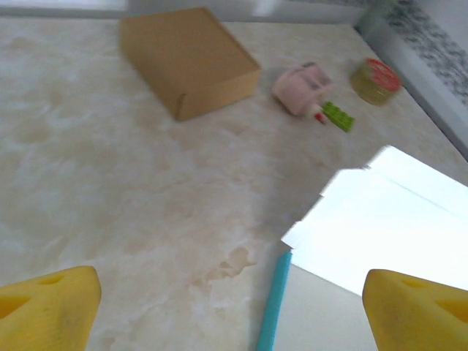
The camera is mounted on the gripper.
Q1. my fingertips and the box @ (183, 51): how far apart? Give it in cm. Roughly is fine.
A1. approximately 38 centimeters

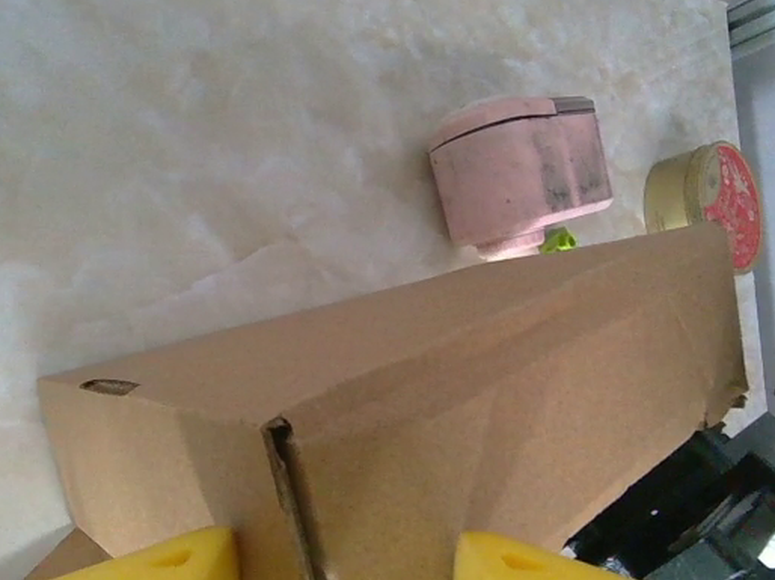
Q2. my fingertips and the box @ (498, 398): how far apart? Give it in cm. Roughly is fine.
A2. approximately 4 centimeters

